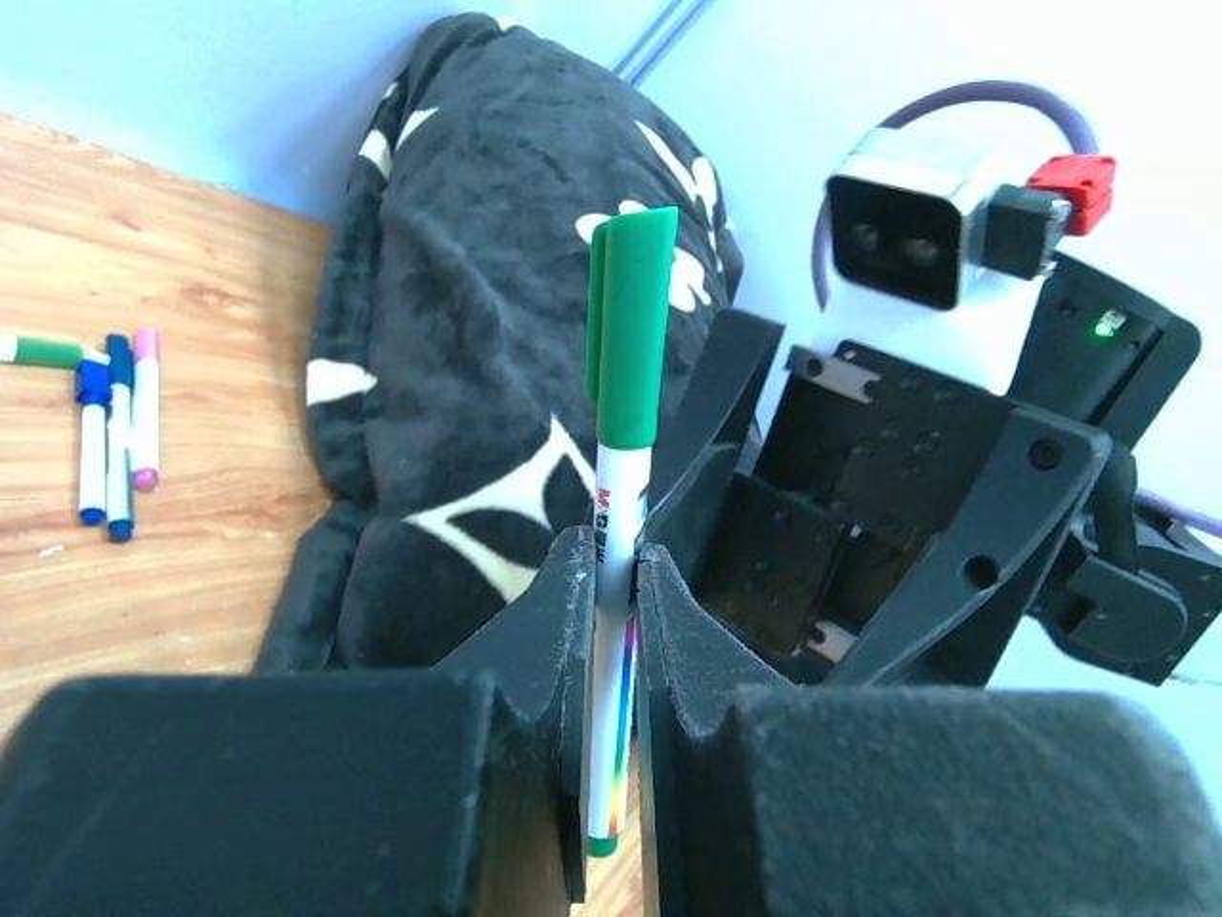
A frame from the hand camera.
will need to grip the small green plastic cap at [634, 243], how wide is it
Measure in cm.
1.3 cm
Okay, and how long is the small green plastic cap at [634, 243] (cm)?
3.9 cm
So how far away from us is the blue marker at [117, 344] in this picture (cm)?
41.2 cm
Estimate the true distance between the small green plastic cap at [634, 243] and the blue marker at [117, 344]. Measure in cm.
41.2 cm
